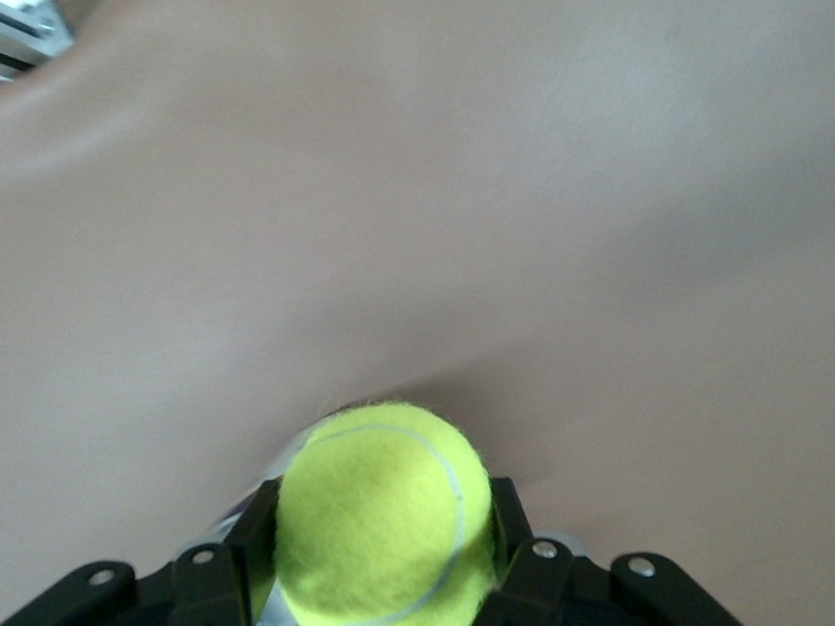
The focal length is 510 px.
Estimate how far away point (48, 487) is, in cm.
47.8
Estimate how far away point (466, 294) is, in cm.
40.6
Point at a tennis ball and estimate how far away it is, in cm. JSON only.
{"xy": [384, 535], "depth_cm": 11.7}
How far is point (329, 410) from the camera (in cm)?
43.6
